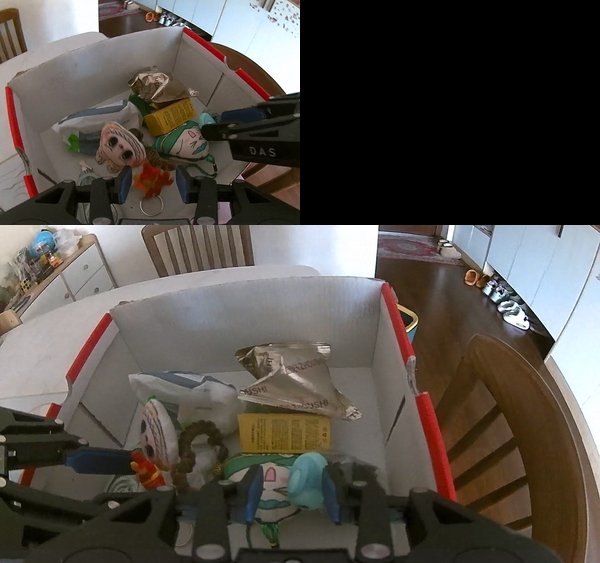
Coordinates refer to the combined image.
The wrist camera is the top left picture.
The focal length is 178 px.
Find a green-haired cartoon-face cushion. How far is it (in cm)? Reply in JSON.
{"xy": [183, 142], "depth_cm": 21.0}
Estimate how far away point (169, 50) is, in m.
0.284
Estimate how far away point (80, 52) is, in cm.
19.0
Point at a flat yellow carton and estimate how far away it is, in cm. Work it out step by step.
Pixel: (170, 117)
Endpoints: (165, 107), (175, 128)
Apparent size = √((175 − 165)² + (128 − 107)²) = 23 px
Actual size ≈ 3.0 cm
Distance from the camera = focal length × actual size ÷ apparent size = 178 × 3.0 ÷ 23 = 23.2 cm
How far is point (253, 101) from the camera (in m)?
0.216
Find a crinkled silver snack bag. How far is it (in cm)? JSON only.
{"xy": [156, 85], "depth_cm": 22.5}
